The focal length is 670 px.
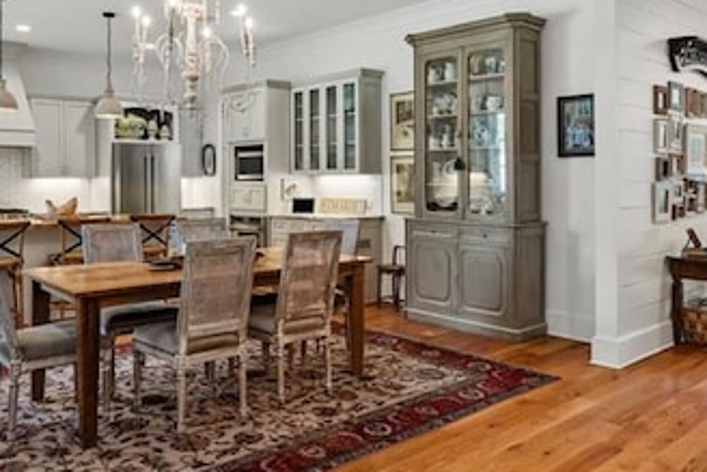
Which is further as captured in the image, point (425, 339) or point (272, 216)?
point (272, 216)

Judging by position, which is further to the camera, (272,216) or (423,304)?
(272,216)

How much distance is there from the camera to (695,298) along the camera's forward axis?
5416 mm

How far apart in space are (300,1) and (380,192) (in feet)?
6.72

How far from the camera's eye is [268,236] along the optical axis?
7374 mm

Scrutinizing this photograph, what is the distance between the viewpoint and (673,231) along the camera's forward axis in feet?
17.4

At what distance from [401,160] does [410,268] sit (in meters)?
1.15

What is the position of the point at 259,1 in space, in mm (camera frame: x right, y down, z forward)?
(-837, -2089, 5735)

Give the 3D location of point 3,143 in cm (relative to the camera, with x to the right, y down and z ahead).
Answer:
(-397, -106, 733)

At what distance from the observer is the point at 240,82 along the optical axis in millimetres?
7884

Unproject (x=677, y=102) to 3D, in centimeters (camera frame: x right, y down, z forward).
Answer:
(249, -105, 523)

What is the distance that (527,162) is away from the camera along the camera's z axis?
17.3 feet

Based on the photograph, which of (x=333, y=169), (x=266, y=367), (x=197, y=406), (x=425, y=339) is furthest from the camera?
(x=333, y=169)

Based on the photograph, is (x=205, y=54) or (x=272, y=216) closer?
(x=205, y=54)

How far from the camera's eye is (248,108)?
746 centimetres

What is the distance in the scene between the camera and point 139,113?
8640 mm

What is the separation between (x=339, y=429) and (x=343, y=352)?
4.91 ft

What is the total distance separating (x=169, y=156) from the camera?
856 centimetres

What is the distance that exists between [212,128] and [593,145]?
17.3 feet

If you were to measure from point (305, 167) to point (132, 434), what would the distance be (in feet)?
13.8

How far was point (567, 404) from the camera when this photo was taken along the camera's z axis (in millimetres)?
3896

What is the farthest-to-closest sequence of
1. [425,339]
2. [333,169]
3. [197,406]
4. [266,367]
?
[333,169]
[425,339]
[266,367]
[197,406]

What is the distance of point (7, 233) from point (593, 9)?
15.8 feet
